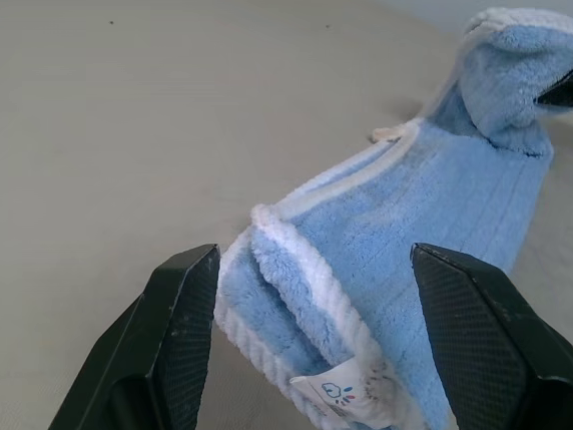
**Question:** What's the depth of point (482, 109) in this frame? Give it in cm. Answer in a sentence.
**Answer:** From where the picture was taken, point (482, 109) is about 25.9 cm away.

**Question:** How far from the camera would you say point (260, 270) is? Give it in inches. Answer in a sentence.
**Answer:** The camera sees point (260, 270) at a depth of 5.3 in.

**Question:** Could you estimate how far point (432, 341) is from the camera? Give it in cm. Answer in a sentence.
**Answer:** The camera sees point (432, 341) at a depth of 9.2 cm.

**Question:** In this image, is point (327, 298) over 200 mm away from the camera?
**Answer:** Nope.

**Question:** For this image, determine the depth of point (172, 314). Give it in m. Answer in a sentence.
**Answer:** Point (172, 314) lies at roughly 0.067 m from the camera.

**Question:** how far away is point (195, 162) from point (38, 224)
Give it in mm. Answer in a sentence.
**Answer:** In the real scene, point (38, 224) and point (195, 162) are separated by 84 mm, point to point.

